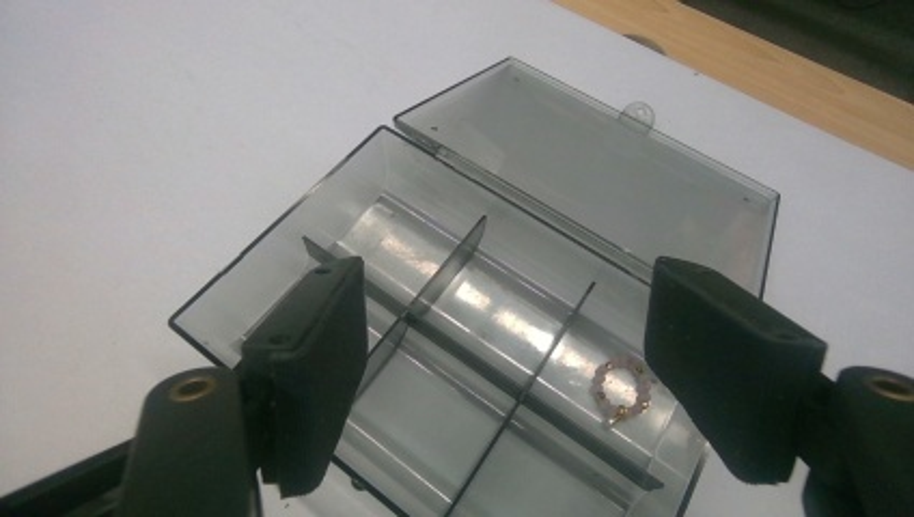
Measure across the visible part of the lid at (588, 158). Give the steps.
Actual size ≈ 20.1 cm
Opposite edges: (461, 83), (766, 263)
Apparent size = √((766 - 461)² + (263 - 83)²) = 354 px
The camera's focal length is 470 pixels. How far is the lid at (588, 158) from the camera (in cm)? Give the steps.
Depth = focal length · actual size / apparent size = 470 · 20.1 / 354 = 26.7 cm
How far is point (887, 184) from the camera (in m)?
0.275
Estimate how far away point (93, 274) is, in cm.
22.4
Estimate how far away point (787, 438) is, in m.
0.069
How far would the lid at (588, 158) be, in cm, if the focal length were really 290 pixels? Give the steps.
Depth = focal length · actual size / apparent size = 290 · 20.1 / 354 = 16.5 cm
